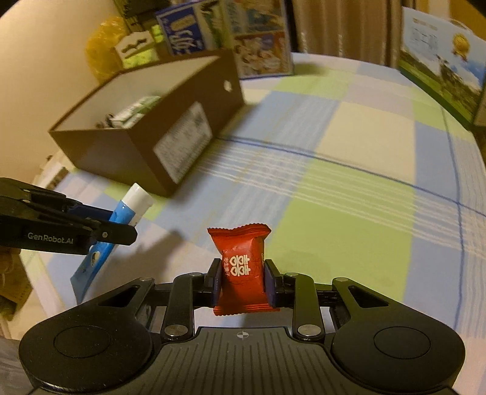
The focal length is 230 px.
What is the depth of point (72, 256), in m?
0.269
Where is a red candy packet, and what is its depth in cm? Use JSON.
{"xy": [240, 246], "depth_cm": 13.8}
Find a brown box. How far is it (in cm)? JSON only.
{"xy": [122, 155], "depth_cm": 25.1}
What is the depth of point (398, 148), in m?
0.273
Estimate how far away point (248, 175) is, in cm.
29.3
